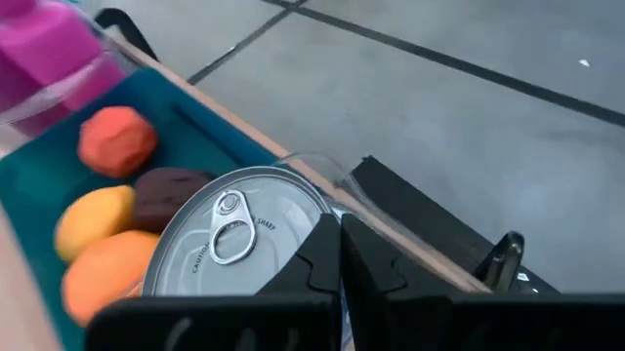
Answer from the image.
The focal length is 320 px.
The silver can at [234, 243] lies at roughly 128 millimetres from the camera.
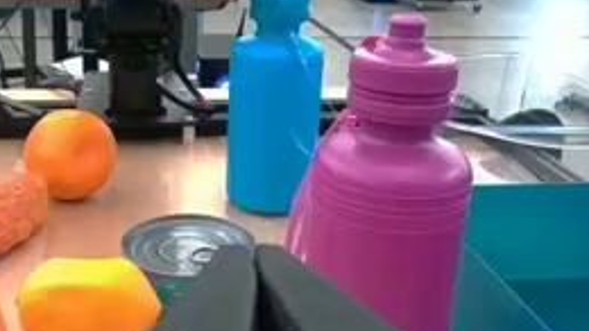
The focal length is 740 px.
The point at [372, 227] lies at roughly 331 millimetres from the camera.
